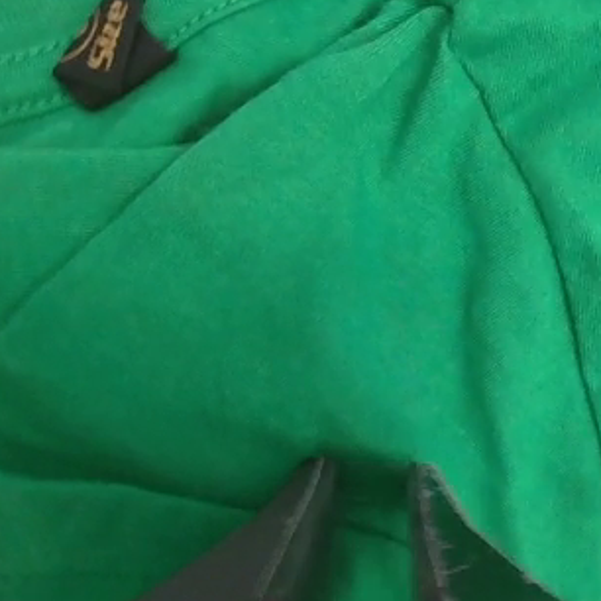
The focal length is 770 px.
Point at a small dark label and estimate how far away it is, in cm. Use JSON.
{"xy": [112, 57], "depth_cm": 12.3}
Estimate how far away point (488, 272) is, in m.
0.147
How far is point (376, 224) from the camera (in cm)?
13.9
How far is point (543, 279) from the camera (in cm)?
14.9
